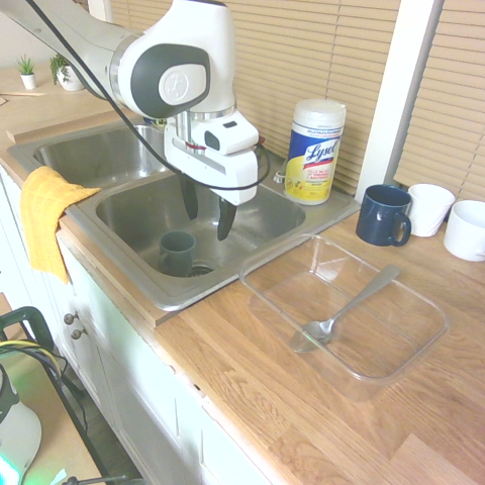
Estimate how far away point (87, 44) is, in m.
0.498
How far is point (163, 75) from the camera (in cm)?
44.6
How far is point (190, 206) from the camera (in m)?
0.707
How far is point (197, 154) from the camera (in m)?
0.613
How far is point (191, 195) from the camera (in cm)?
69.6
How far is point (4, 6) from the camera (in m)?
0.398
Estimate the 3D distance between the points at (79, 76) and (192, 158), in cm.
19.6
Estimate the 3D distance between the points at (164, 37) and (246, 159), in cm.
18.3
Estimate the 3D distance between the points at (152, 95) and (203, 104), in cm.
9.7
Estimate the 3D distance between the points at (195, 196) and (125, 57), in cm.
29.0
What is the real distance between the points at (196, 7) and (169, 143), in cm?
23.5
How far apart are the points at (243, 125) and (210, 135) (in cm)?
5.1
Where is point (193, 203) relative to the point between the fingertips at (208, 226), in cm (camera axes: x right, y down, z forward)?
-2.7, -4.2, 0.7
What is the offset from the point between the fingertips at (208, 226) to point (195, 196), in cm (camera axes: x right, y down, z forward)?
-2.3, -5.4, 0.2
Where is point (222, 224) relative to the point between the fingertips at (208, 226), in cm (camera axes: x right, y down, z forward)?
2.3, -0.1, -6.2
